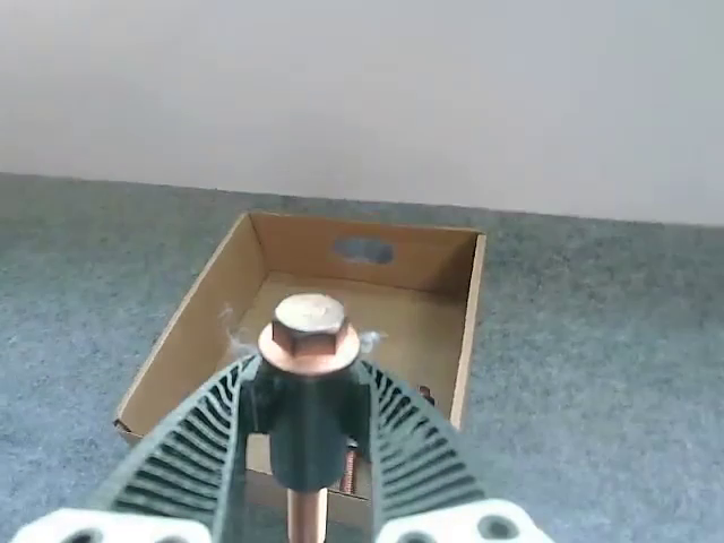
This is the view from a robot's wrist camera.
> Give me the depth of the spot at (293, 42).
40.0 centimeters
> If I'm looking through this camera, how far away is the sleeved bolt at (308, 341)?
10.3 centimeters
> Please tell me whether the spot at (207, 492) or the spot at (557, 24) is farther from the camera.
the spot at (557, 24)
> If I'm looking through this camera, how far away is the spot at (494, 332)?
38.6 centimeters
